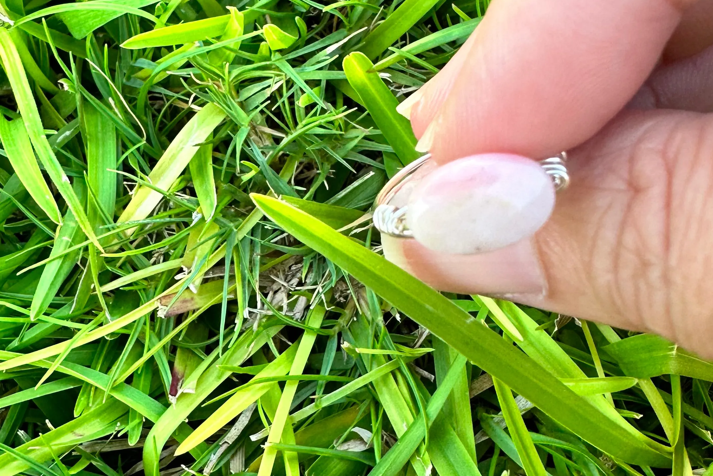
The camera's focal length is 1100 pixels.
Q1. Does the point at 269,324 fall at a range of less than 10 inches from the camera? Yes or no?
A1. yes

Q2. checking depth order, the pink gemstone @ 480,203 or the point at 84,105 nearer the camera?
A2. the pink gemstone @ 480,203

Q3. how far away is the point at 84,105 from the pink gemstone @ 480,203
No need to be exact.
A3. 3 inches

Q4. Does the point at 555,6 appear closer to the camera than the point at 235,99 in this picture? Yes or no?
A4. yes

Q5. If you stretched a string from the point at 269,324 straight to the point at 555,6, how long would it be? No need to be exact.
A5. 2 inches

